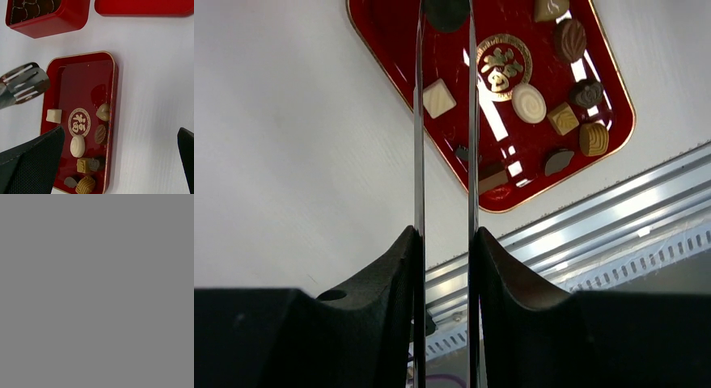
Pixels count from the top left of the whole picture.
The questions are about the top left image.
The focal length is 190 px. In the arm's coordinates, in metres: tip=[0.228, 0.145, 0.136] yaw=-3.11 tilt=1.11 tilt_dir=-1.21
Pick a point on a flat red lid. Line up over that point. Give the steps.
Flat red lid: at (149, 3)
Going straight down, the gripper lands at: (171, 133)
Offset right in the image ≈ -0.022 m
Offset up in the image ≈ 0.191 m
Image right, in the arm's axes = (cos(yaw), sin(yaw)) = (cos(-3.11), sin(-3.11)) = (-1.000, -0.032)
Image up, in the arm's axes = (-sin(yaw), cos(yaw)) = (0.032, -1.000)
Move = offset right × image right + offset up × image up = -0.022 × (-1.000, -0.032) + 0.191 × (0.032, -1.000) = (0.028, -0.190) m
New position = tip + move = (0.228, 0.145) + (0.028, -0.190) = (0.256, -0.045) m
Distance to move = √(0.028² + (-0.190)²) = 0.192 m
Lined up already (within 0.02 m)? 0.192 ≥ 0.02, so no
